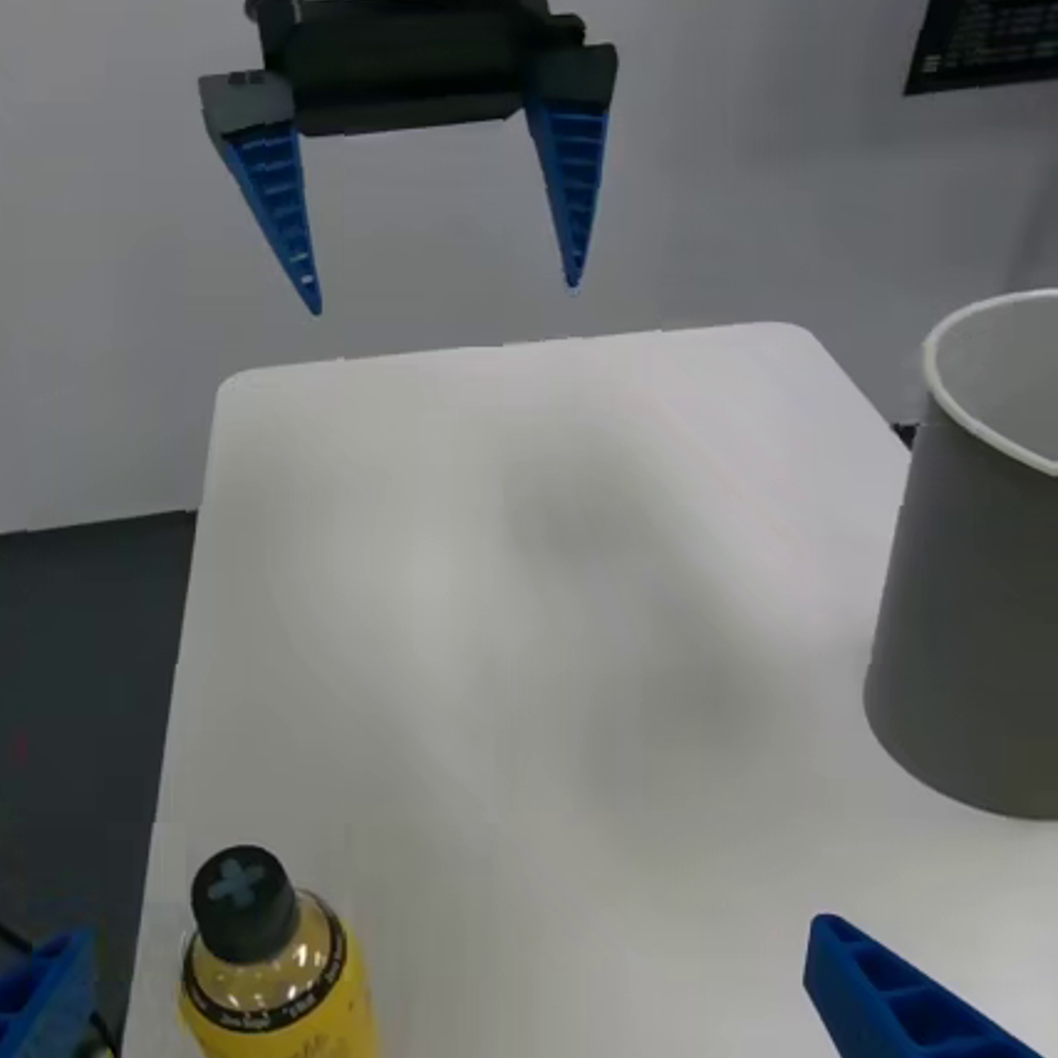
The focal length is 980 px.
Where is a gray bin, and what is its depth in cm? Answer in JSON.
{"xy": [965, 655], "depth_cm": 49.5}
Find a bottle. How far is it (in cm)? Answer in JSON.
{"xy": [276, 992], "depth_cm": 30.9}
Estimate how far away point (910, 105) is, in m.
1.668
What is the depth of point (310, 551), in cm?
75.4
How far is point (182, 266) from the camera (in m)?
1.679
